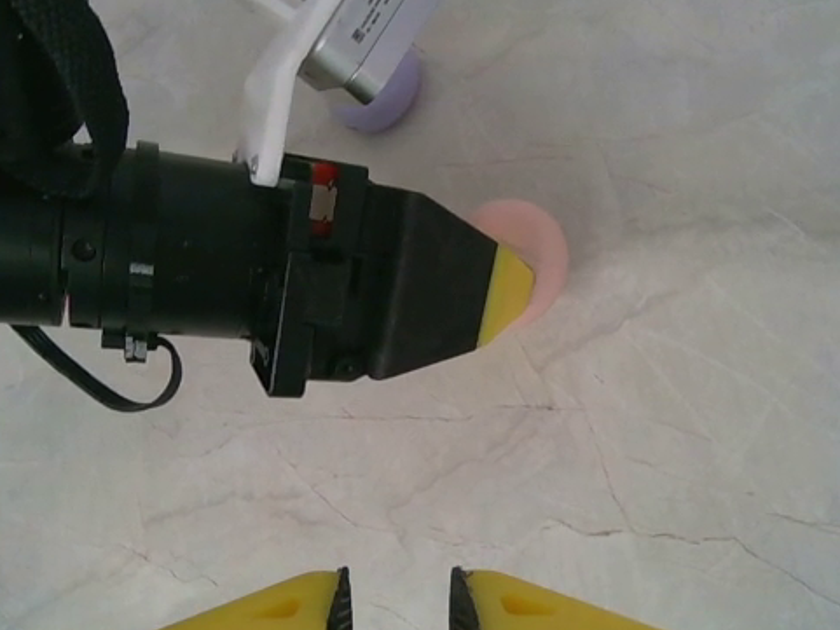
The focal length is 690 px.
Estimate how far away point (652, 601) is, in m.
0.26
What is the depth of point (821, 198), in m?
0.25
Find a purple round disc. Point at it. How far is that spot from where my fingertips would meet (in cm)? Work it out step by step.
Where the fingertips would meet: at (399, 606), depth ≈ 9.3 cm
Purple round disc: at (374, 117), depth ≈ 33.5 cm
Ahead = object depth - fingertip depth = 33.5 - 9.3 = 24.2 cm
Right of the fingertips ≈ -0.8 cm
Down from the fingertips ≈ -14.8 cm
Total distance = √(ahead² + right² + down²) = √(24.2² + (-0.8)² + (-14.8)²) = 28.4 cm
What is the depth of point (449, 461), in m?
0.30
